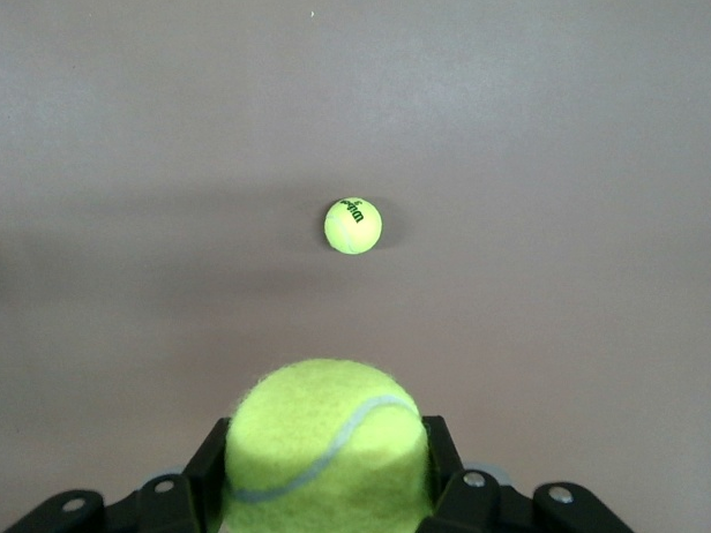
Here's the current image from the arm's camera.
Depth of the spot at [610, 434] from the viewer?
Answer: 0.666 m
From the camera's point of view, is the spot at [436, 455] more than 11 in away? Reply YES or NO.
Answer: NO
